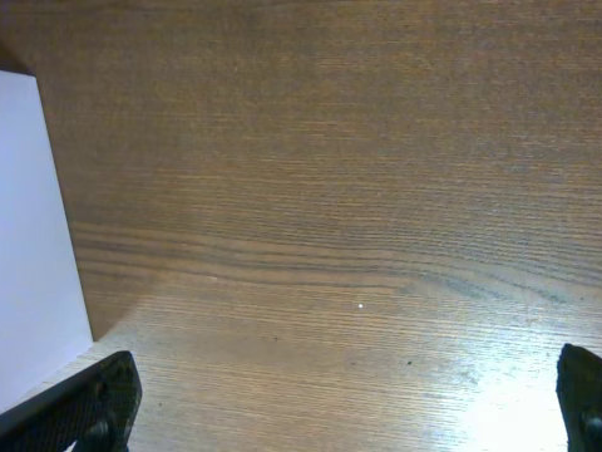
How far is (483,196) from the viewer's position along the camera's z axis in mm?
232

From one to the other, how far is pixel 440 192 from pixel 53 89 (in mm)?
257

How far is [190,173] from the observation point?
0.269 metres

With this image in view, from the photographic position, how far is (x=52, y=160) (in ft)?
0.929

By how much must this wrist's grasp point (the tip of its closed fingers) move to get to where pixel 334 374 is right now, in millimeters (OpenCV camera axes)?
(16, 67, 182)

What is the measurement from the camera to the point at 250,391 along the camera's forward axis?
293mm

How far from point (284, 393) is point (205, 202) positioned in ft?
0.470

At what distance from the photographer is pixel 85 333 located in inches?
12.03

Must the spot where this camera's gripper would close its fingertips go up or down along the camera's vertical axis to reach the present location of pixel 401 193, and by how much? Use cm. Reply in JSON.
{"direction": "up", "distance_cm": 5.4}

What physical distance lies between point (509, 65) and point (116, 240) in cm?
27.2

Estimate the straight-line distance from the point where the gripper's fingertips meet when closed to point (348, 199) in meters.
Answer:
0.165

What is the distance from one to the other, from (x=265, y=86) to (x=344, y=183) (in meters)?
0.076

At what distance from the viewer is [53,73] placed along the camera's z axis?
27.5cm

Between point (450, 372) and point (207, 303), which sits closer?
point (450, 372)

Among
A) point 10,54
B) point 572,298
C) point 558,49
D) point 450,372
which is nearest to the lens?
point 558,49

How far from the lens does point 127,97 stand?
26.7 centimetres

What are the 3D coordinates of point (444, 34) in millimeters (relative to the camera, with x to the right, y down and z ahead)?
(80, -107, 220)

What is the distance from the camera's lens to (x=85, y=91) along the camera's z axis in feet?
0.894

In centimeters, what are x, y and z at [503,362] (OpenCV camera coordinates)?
(12.9, 8.7, 24.9)

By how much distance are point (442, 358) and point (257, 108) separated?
19.7cm

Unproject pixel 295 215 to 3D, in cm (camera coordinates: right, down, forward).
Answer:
(-0.3, -0.7, 25.9)

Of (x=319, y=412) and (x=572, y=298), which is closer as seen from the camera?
(x=572, y=298)

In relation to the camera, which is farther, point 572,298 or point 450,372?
point 450,372

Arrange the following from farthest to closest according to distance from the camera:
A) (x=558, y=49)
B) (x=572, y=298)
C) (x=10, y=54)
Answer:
(x=10, y=54)
(x=572, y=298)
(x=558, y=49)

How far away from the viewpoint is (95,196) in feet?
0.941

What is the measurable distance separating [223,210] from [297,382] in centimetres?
12.9

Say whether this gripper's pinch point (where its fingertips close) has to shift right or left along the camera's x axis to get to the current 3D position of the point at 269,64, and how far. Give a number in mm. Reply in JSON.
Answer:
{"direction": "left", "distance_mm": 26}
